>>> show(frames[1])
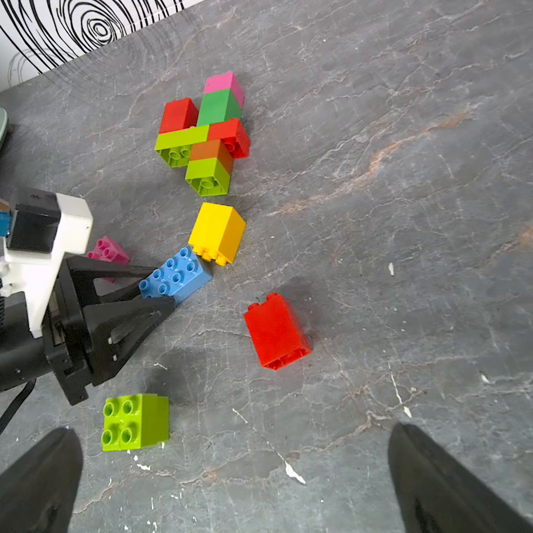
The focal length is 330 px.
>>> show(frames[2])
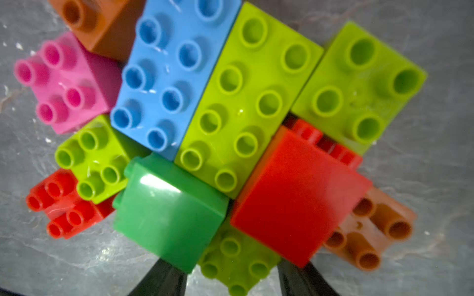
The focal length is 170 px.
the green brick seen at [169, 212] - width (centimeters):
4
